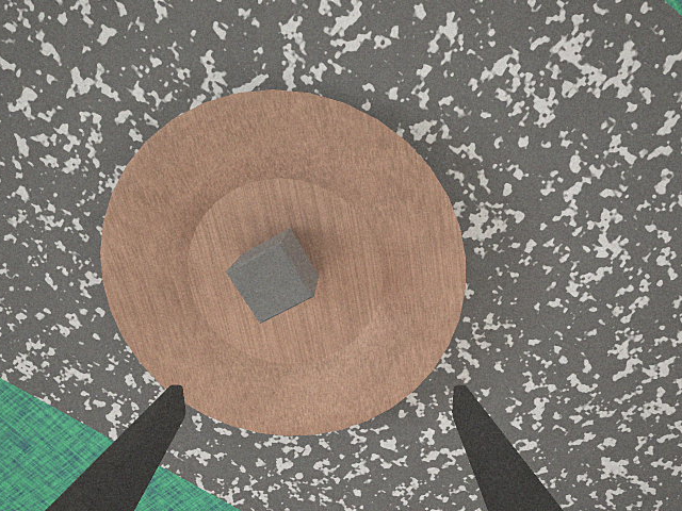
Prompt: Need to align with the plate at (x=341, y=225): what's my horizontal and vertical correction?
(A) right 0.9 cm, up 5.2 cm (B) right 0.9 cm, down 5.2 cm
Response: A

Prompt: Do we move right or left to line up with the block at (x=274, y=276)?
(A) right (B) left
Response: B

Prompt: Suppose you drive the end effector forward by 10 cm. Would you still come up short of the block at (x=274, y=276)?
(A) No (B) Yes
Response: A

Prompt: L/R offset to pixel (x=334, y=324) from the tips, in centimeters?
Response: right 0.5 cm

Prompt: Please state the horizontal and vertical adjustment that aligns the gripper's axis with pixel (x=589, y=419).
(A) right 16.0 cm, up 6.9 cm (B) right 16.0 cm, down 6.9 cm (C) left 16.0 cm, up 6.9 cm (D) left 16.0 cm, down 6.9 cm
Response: B

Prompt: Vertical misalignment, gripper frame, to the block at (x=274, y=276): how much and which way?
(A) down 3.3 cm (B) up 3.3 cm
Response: B

